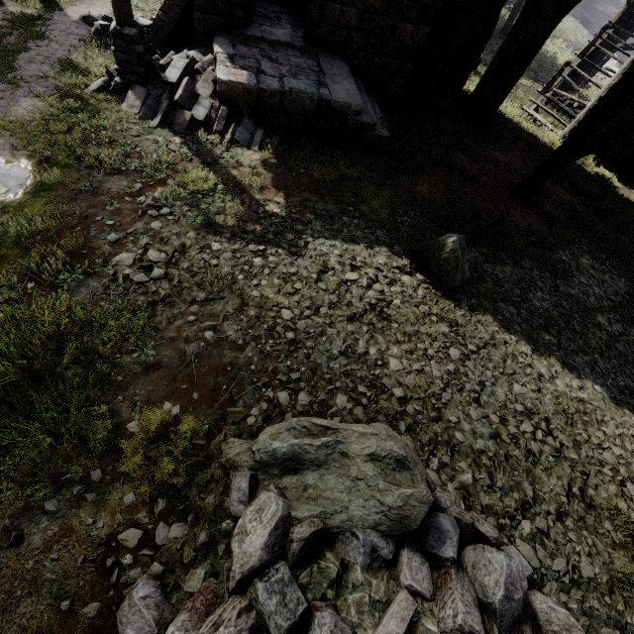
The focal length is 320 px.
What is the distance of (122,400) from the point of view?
3.66 m

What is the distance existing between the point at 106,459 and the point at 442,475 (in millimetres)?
3962

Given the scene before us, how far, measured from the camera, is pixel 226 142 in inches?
280

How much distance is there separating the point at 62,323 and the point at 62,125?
4656mm

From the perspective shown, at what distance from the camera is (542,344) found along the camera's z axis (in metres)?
6.20

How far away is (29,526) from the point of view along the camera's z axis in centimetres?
289

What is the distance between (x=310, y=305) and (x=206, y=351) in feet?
5.74

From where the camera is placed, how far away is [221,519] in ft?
10.7

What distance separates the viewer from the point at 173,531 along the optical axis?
3.09 m

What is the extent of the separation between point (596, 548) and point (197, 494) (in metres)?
5.16

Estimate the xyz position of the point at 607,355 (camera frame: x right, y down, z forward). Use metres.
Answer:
(6.03, 0.79, 6.57)

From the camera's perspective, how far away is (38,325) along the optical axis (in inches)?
141

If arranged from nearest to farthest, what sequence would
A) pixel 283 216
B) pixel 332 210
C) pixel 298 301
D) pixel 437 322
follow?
pixel 298 301, pixel 437 322, pixel 283 216, pixel 332 210

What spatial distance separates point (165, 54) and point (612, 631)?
12909 mm

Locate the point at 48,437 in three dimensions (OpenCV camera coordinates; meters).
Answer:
(-2.75, 1.23, 3.24)

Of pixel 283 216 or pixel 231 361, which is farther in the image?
pixel 283 216

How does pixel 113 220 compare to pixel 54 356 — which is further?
pixel 113 220

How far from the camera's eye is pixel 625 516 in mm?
4453

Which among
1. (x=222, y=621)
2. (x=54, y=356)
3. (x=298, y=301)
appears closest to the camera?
(x=222, y=621)

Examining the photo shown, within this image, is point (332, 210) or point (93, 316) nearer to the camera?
point (93, 316)

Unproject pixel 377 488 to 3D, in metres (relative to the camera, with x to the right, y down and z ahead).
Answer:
(0.59, 1.67, 3.08)

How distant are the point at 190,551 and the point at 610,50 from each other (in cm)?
2868

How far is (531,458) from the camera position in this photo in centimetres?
462
